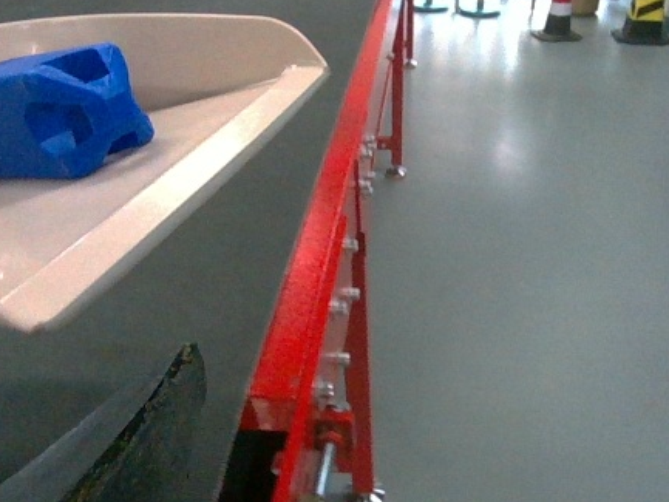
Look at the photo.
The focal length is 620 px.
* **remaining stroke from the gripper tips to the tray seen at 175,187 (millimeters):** 120
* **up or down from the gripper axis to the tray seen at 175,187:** down
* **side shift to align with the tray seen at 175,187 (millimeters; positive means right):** -85
